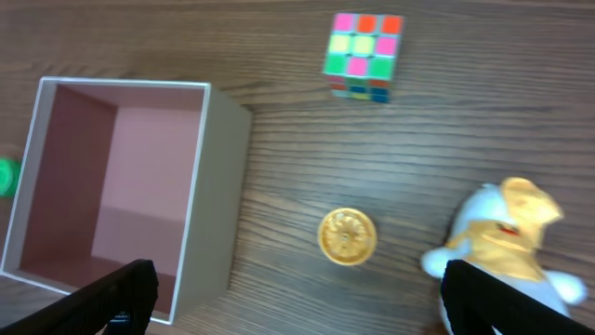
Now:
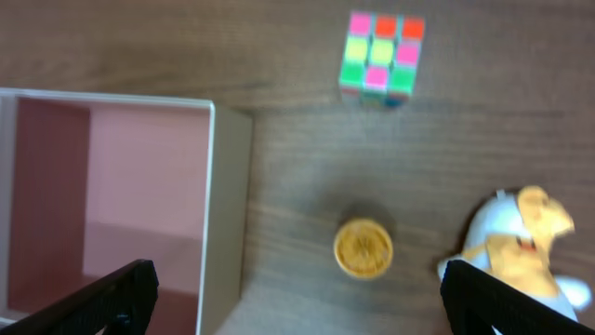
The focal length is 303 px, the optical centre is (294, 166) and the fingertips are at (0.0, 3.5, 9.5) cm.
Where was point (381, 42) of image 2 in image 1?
[362, 37]
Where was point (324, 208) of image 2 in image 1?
[314, 198]
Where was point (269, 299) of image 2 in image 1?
[256, 288]
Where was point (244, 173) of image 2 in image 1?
[240, 163]
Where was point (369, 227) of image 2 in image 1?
[353, 213]
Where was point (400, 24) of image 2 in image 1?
[380, 20]
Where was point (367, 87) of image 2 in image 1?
[349, 76]
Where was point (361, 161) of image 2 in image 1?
[350, 152]
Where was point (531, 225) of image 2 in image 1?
[516, 212]
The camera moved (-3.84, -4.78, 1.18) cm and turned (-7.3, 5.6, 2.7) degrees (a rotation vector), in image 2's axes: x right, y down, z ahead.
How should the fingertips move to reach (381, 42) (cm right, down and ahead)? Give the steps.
Same point in image 1: (362, 37)
Lens distortion: small
Without the rotation = (362, 37) rotated by (7.3, -5.6, -2.7) degrees = (328, -11)
Shift in x = 328 − 381 = -53 px
Pixels from centre = 328 − 294 = 34 px
Depth = (focal length × move right − pixels from centre × move ahead) / shift = (303 × (-3.84) − 34 × 1.18) / (-53) = (-1163.52 − 40.12) / (-53) = -1203.64 / (-53) = 22.7 cm
Right of the camera = (x − centre x) × depth / focal length = (381 − 294) × 22.7 / 303 = 6.5 cm
Down from the camera = (y − centre y) × depth / focal length = (42 − 166) × 22.7 / 303 = -9.3 cm
Offset = (right, down, depth) − fingertips = (6.5, -9.3, 22.7) − (0.0, 3.5, 9.5) = (6.5, -12.8, 13.2) cm
Between the fingers? no
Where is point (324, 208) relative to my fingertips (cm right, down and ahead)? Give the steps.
Same point in image 1: (314, 198)
Lens distortion: small
Without the rotation = (314, 198) rotated by (7.3, -5.6, -2.7) degrees = (285, 159)
Shift in y = 159 − 208 = -49 px
Pixels from centre = 159 − 166 = -7 px
Depth = (focal length × move down − pixels from centre × move ahead) / shift = (303 × (-4.78) − (-7) × 1.18) / (-49) = (-1448.34 − (-8.26)) / (-49) = -1440.08 / (-49) = 29.4 cm
Right of the camera = (x − centre x) × depth / focal length = (324 − 294) × 29.4 / 303 = 2.9 cm
Down from the camera = (y − centre y) × depth / focal length = (208 − 166) × 29.4 / 303 = 4.1 cm
Offset = (right, down, depth) − fingertips = (2.9, 4.1, 29.4) − (0.0, 3.5, 9.5) = (2.9, 0.6, 19.9) cm
Between the fingers? no
